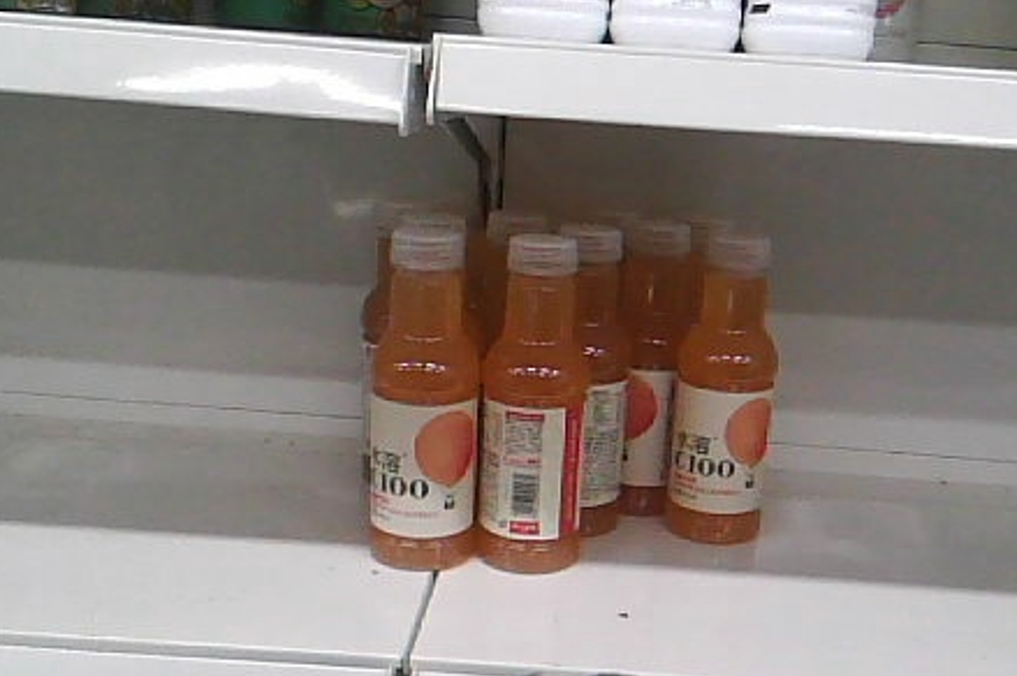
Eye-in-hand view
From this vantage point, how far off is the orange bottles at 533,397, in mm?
about 644 millimeters
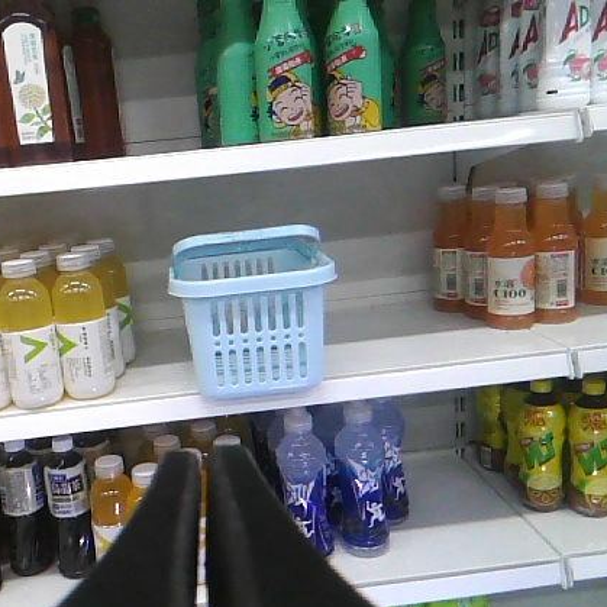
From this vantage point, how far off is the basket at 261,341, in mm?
about 830 millimeters
